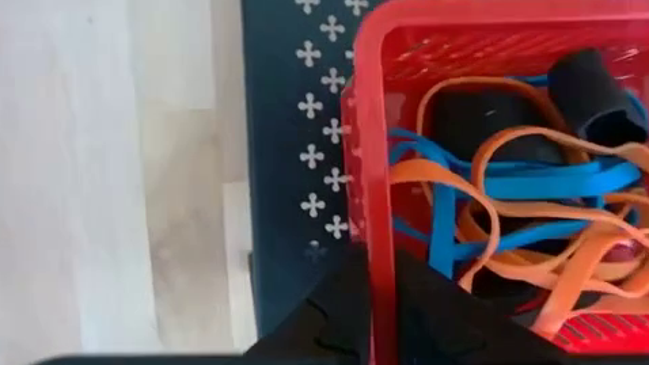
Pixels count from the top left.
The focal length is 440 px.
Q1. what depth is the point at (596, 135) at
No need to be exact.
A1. about 5 inches

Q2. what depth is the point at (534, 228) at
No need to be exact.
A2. about 5 inches

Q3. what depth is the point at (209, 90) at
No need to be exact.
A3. about 11 inches

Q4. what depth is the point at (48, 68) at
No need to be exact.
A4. about 10 inches

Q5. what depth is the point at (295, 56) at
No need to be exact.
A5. about 5 inches

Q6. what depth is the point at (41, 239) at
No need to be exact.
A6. about 11 inches

